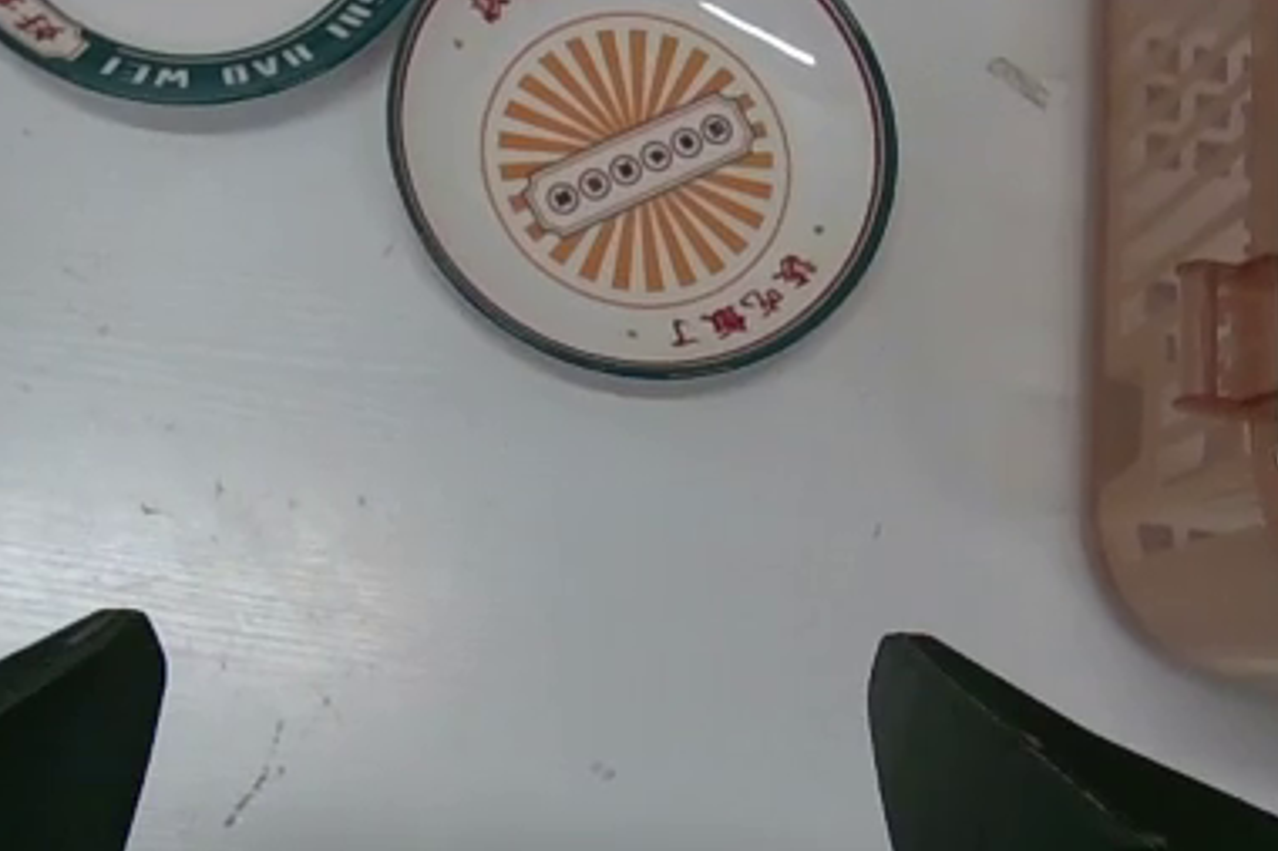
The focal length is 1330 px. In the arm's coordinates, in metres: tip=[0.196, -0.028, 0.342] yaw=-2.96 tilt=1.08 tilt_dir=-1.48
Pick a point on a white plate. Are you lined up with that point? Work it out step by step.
White plate: pixel (640, 109)
Going straight down, the gripper lands at: (394, 718)
Offset right in the image ~ 0.090 m
Offset up in the image ~ 0.241 m
Image right, in the arm's axes = (cos(yaw), sin(yaw)) = (cos(-2.96), sin(-2.96)) = (-0.984, -0.181)
Image up, in the arm's axes = (-sin(yaw), cos(yaw)) = (0.181, -0.984)
Move = offset right * image right + offset up * image up = 0.090 * (-0.984, -0.181) + 0.241 * (0.181, -0.984) = (-0.045, -0.253) m
New position = tip + move = (0.196, -0.028) + (-0.045, -0.253) = (0.151, -0.281) m
Length of the move = sqrt((-0.045)**2 + (-0.253)**2) = 0.257 m
Lined up (within 0.02 m)? 0.257 >= 0.02, so no
